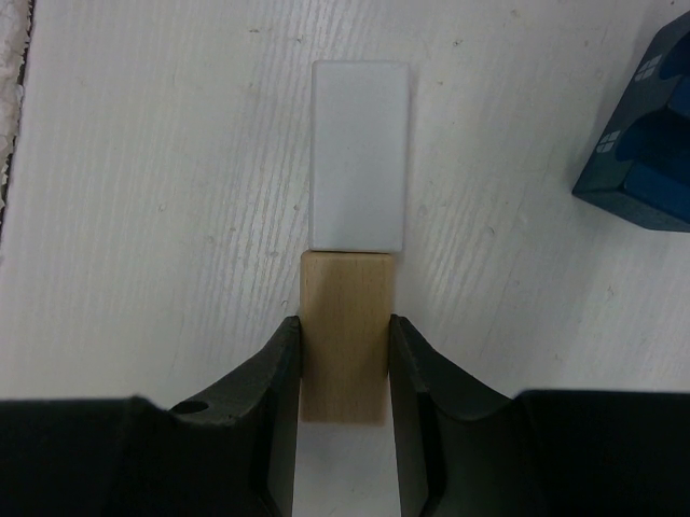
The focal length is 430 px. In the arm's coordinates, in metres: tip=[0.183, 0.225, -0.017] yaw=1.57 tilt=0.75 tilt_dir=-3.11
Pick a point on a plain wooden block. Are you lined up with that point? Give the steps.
Plain wooden block: pixel (345, 334)
Going straight down, the gripper lands at: (349, 316)
Error right in the picture ≈ -0.001 m
Error up in the picture ≈ -0.003 m
Picture right, in the arm's axes = (cos(yaw), sin(yaw)) = (cos(1.57), sin(1.57)) = (0.001, 1.000)
Picture up, in the arm's axes = (-sin(yaw), cos(yaw)) = (-1.000, 0.001)
Move = error right * picture right + error up * picture up = -0.001 * (0.001, 1.000) + (-0.003) * (-1.000, 0.001) = (0.003, -0.001) m
Goal = tip + move = (0.183, 0.225) + (0.003, -0.001) = (0.186, 0.224) m
Length of the move = sqrt(0.003^2 + (-0.001)^2) = 0.003 m
Lined up (within 0.02 m)? 0.003 < 0.02, so yes
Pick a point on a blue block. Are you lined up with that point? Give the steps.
Blue block: pixel (648, 140)
Going straight down, the gripper lands at: (349, 316)
Error right in the picture ≈ 0.088 m
Error up in the picture ≈ 0.057 m
Picture right, in the arm's axes = (cos(yaw), sin(yaw)) = (cos(1.57), sin(1.57)) = (0.001, 1.000)
Picture up, in the arm's axes = (-sin(yaw), cos(yaw)) = (-1.000, 0.001)
Move = error right * picture right + error up * picture up = 0.088 * (0.001, 1.000) + 0.057 * (-1.000, 0.001) = (-0.057, 0.088) m
Goal = tip + move = (0.183, 0.225) + (-0.057, 0.088) = (0.126, 0.313) m
Length of the move = sqrt((-0.057)^2 + 0.088^2) = 0.105 m
Lined up (within 0.02 m)? 0.105 >= 0.02, so no
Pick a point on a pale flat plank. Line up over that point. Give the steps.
Pale flat plank: pixel (358, 155)
Going straight down, the gripper lands at: (349, 316)
Error right in the picture ≈ 0.003 m
Error up in the picture ≈ 0.054 m
Picture right, in the arm's axes = (cos(yaw), sin(yaw)) = (cos(1.57), sin(1.57)) = (0.001, 1.000)
Picture up, in the arm's axes = (-sin(yaw), cos(yaw)) = (-1.000, 0.001)
Move = error right * picture right + error up * picture up = 0.003 * (0.001, 1.000) + 0.054 * (-1.000, 0.001) = (-0.054, 0.003) m
Goal = tip + move = (0.183, 0.225) + (-0.054, 0.003) = (0.129, 0.228) m
Length of the move = sqrt((-0.054)^2 + 0.003^2) = 0.054 m
Lined up already (within 0.02 m)? 0.054 >= 0.02, so no
